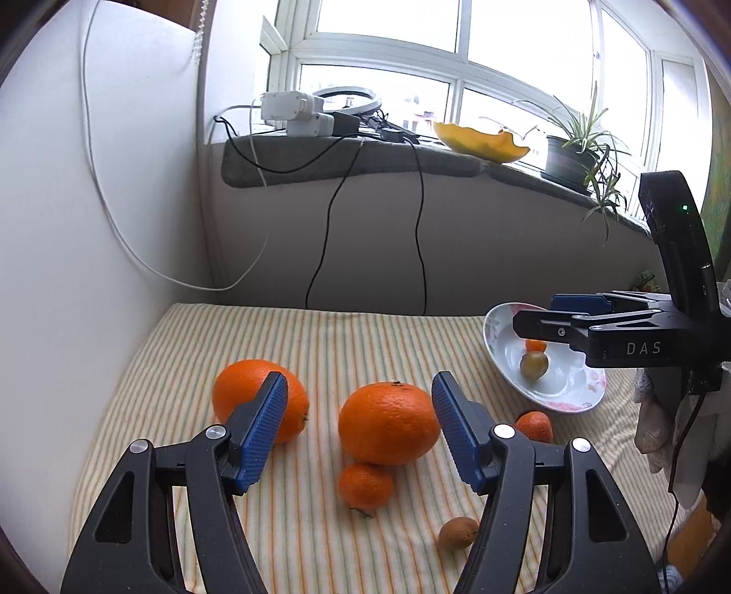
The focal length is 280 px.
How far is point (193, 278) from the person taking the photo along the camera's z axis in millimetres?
395

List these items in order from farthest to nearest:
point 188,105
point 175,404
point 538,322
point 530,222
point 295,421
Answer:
1. point 530,222
2. point 188,105
3. point 175,404
4. point 295,421
5. point 538,322

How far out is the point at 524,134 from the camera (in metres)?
1.000

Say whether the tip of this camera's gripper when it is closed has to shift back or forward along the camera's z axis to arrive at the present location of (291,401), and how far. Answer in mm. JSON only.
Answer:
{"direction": "forward", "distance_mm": 49}

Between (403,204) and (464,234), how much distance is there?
0.131 metres

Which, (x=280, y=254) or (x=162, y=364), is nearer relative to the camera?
(x=162, y=364)

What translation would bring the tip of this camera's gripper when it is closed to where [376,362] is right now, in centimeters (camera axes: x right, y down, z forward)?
(1.6, 2.3, 14.4)

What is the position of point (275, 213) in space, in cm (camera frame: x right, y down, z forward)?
(-13.5, -14.4, 41.9)

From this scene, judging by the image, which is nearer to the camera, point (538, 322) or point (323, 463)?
point (538, 322)

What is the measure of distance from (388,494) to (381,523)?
1.00 inches

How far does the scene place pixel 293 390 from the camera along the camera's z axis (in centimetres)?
18.7

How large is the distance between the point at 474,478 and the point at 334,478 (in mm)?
146

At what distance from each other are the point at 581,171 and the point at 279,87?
1.037 meters

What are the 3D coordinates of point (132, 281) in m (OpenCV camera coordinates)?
(-0.254, -0.025, 0.237)

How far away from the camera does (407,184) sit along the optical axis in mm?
409

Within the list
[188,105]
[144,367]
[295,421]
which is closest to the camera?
[295,421]

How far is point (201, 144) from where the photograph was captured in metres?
0.340

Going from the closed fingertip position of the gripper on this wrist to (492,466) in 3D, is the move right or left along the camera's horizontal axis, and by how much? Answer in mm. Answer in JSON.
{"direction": "right", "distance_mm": 38}

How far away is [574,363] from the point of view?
27.2 centimetres

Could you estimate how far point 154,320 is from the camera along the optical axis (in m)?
0.282

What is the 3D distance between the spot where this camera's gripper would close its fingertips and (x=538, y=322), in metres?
0.113

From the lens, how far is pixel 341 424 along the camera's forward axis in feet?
0.583

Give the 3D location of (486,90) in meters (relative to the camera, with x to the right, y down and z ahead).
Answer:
(0.553, -0.930, 0.870)

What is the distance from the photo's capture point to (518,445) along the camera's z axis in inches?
2.53

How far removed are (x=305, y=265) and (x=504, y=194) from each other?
378mm

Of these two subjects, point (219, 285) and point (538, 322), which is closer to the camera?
point (538, 322)

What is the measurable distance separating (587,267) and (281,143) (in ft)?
2.403
